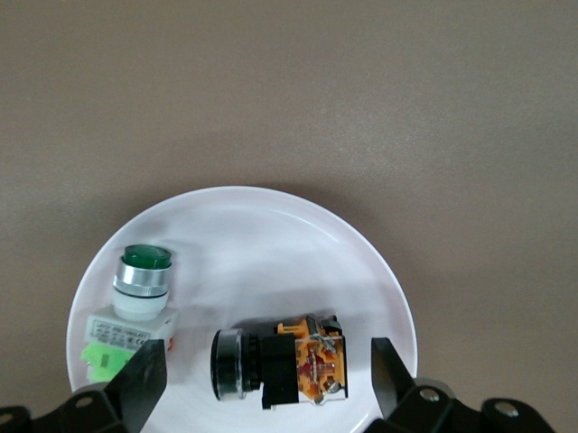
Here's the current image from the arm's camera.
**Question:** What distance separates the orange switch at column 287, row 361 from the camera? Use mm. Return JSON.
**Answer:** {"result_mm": 176}

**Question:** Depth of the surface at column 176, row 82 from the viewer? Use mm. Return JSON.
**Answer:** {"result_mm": 190}

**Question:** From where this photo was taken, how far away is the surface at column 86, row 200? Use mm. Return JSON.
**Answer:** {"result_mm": 198}

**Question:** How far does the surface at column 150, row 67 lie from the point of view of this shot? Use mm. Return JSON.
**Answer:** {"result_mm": 189}

